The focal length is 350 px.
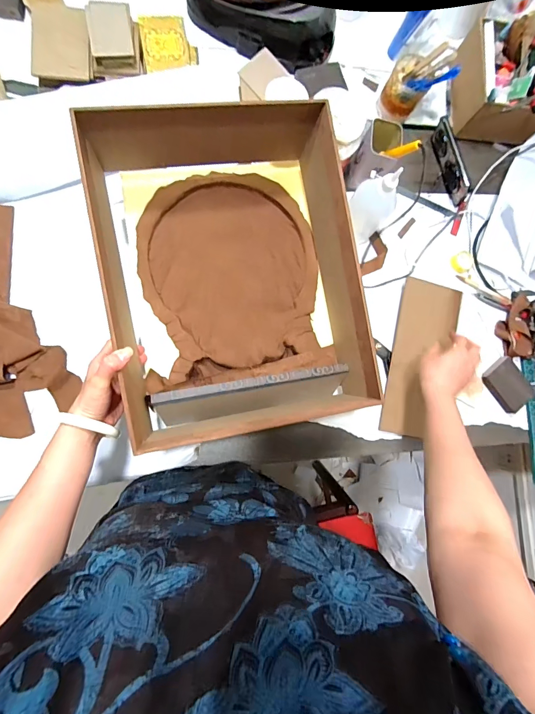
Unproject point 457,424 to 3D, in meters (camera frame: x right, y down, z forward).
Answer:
(0.271, 0.096, 0.499)

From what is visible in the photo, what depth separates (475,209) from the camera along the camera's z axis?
31.14 inches

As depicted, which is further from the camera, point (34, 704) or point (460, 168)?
point (460, 168)

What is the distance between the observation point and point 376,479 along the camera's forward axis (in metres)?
1.416

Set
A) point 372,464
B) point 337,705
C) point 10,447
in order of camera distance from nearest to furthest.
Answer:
point 337,705, point 10,447, point 372,464

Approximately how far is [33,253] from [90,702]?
0.696 m

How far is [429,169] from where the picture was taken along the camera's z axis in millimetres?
807

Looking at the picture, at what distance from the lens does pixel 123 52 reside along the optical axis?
0.636 meters

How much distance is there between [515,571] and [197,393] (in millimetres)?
426

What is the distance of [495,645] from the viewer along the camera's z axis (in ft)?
0.788

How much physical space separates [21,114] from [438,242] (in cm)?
83.6

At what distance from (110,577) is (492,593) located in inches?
11.62

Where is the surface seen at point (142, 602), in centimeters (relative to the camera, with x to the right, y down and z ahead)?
(-7.2, 14.1, 20.1)

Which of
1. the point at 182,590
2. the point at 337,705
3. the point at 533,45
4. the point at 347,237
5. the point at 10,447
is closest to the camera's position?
the point at 337,705

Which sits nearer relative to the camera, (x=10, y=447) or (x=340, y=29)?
(x=10, y=447)

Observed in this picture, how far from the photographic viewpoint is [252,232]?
0.638 metres

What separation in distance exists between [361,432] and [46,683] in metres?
0.607

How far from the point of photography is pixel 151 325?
57.9 cm

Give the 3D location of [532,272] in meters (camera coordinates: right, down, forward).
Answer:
(0.590, -0.188, 0.780)

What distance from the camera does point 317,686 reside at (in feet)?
0.518

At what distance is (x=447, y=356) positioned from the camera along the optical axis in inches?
22.15

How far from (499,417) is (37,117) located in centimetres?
106.9

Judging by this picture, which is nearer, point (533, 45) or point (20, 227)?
point (20, 227)
